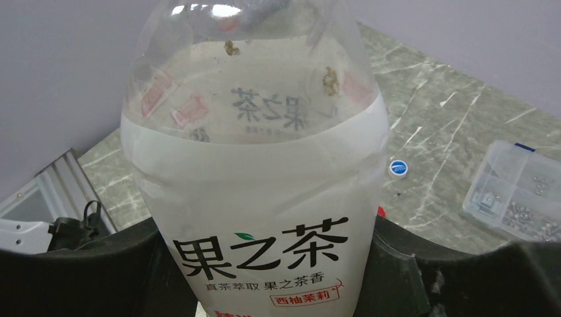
| which farther the spot at (22, 13) vs the spot at (389, 51) | spot at (389, 51) |
| depth diff the spot at (40, 125) - the spot at (517, 177) (cm) | 15 |
| range the spot at (481, 55) to the spot at (103, 125) (cm) | 82 |
